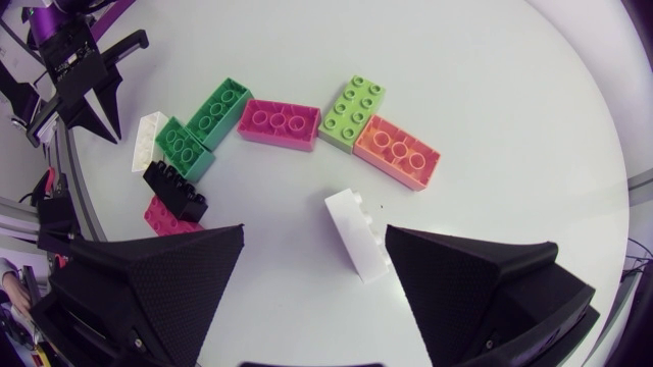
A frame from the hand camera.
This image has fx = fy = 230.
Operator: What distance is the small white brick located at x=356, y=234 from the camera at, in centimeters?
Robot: 14.5 centimeters.
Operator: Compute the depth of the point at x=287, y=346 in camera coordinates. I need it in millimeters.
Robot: 154 millimeters.
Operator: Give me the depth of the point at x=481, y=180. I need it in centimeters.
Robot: 17.6 centimeters.
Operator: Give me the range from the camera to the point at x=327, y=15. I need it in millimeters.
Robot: 237 millimeters.
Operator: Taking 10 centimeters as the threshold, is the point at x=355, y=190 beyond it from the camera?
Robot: Yes.
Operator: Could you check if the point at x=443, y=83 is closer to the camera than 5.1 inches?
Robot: No.
